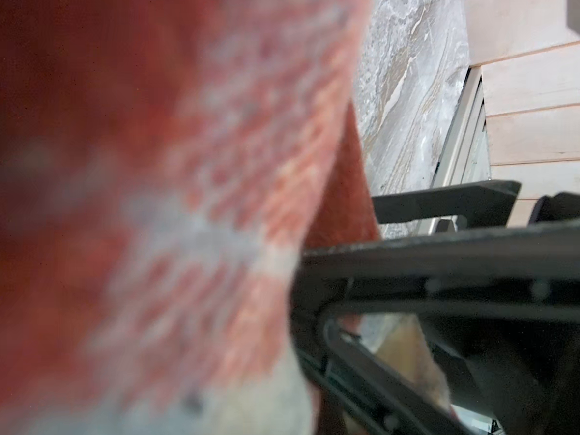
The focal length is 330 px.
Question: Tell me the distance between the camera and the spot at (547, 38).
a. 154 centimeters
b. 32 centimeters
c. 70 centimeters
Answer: b

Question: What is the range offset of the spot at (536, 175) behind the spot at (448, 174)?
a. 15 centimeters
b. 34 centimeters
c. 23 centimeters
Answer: a

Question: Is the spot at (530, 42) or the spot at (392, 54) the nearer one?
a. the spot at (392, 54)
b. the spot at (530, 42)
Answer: a

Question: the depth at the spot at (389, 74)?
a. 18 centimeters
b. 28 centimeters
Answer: a

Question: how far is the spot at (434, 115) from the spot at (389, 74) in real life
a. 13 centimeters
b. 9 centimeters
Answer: b

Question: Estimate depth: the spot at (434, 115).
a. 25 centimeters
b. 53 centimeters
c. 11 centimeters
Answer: a

